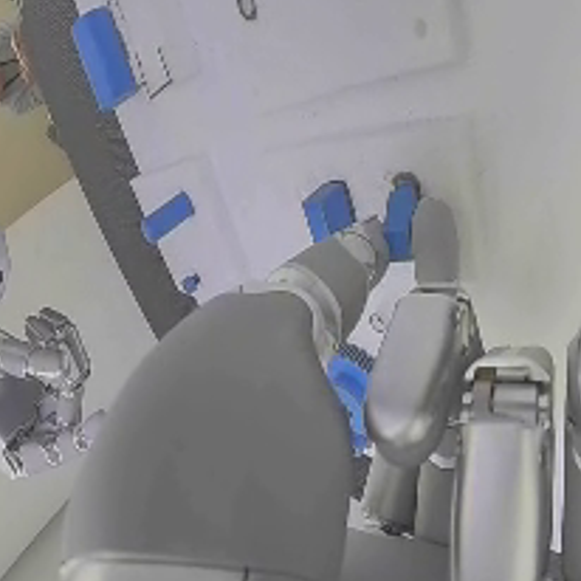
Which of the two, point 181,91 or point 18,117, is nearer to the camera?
point 181,91

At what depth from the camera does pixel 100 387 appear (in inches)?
49.88

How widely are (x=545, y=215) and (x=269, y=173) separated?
14.1 cm

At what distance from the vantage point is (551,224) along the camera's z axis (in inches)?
4.24

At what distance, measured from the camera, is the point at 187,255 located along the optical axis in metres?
0.354

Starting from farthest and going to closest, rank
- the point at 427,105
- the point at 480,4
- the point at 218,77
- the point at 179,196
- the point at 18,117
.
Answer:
the point at 18,117
the point at 179,196
the point at 218,77
the point at 427,105
the point at 480,4

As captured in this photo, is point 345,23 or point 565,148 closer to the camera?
point 565,148

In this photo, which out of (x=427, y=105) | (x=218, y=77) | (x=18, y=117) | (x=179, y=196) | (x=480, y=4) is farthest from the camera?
(x=18, y=117)

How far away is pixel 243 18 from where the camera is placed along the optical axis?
0.162 m

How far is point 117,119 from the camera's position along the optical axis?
0.371 metres

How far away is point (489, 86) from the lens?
0.337ft

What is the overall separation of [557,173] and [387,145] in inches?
2.45

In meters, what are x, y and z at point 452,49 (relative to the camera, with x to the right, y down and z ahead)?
(0.049, -0.062, 0.105)

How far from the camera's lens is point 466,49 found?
102 mm

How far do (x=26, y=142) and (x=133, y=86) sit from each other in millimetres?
2787

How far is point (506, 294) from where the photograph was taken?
0.436 ft

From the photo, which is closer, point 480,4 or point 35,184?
point 480,4

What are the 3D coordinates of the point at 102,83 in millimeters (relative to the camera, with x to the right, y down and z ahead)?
(-145, -125, 263)

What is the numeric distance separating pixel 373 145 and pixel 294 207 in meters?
0.068

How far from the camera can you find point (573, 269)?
0.355 ft

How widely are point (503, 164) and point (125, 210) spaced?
492 mm

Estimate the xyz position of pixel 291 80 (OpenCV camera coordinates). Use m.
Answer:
(-0.001, -0.073, 0.159)

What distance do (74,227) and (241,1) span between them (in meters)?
1.808
